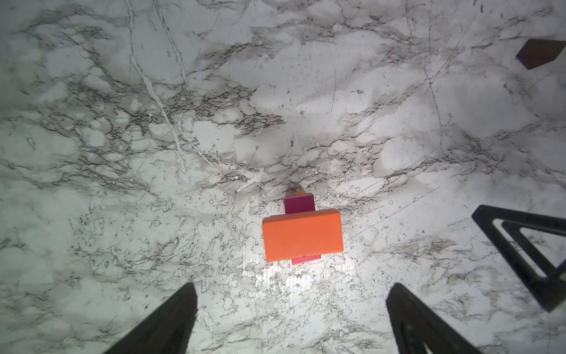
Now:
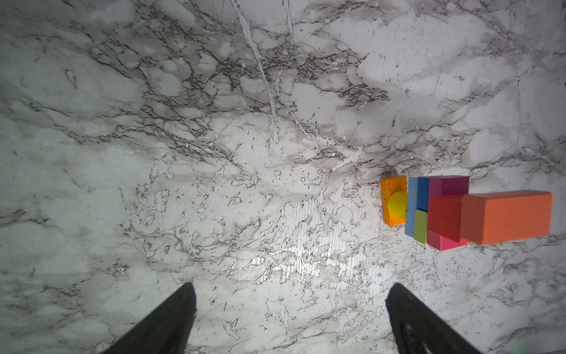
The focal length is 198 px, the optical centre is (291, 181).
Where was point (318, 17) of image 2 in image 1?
[208, 65]
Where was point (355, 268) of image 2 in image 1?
[271, 279]
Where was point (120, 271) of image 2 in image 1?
[74, 281]
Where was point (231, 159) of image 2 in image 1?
[148, 190]
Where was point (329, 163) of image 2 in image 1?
[234, 185]
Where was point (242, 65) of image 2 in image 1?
[149, 115]
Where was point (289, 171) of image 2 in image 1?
[198, 195]
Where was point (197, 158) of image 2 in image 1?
[122, 192]
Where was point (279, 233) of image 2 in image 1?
[195, 248]
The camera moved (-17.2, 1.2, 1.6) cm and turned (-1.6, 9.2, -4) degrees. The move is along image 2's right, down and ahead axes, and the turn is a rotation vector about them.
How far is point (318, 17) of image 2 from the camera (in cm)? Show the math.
Same point in image 1: (208, 65)
Lens distortion: small, but non-square pixels can throw off triangulation
Depth by eye: about 22.4 cm
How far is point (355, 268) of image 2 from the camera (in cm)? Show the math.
Same point in image 1: (271, 279)
Lens distortion: small, but non-square pixels can throw off triangulation
Depth by eye: about 27.0 cm
